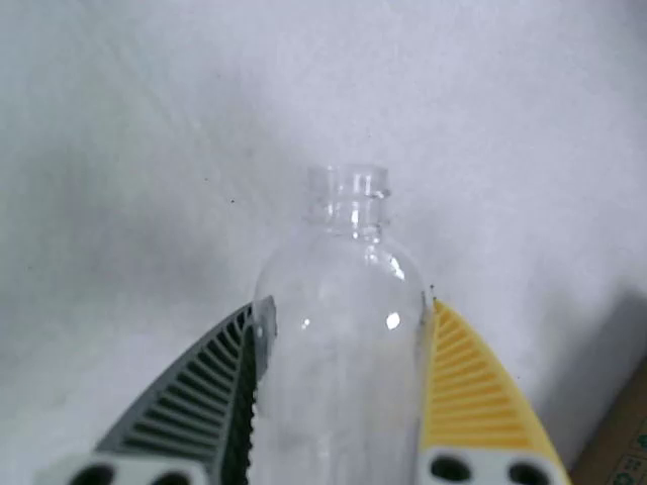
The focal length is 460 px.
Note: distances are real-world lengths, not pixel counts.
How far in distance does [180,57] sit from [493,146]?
0.139 metres

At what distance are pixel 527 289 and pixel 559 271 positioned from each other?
2.1 centimetres

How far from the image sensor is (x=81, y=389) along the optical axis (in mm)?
141

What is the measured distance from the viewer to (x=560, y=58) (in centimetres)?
23.6

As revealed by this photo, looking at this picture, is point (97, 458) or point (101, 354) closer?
point (97, 458)

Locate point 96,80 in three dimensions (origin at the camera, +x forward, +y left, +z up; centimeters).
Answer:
(15.9, 8.0, 5.7)

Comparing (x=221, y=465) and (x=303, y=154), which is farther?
(x=303, y=154)

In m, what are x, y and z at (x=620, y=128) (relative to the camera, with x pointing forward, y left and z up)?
(0.242, -0.155, 0.061)

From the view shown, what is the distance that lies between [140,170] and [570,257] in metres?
0.190

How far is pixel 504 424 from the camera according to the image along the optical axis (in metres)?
0.101

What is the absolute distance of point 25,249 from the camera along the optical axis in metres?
0.143

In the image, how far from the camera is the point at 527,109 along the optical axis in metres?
0.222

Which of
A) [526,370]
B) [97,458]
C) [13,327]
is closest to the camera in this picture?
[97,458]

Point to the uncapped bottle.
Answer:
[345,254]

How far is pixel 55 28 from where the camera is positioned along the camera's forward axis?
15.8cm

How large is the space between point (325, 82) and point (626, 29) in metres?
0.195

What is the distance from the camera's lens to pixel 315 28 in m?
0.191

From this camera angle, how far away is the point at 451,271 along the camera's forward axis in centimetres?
19.1
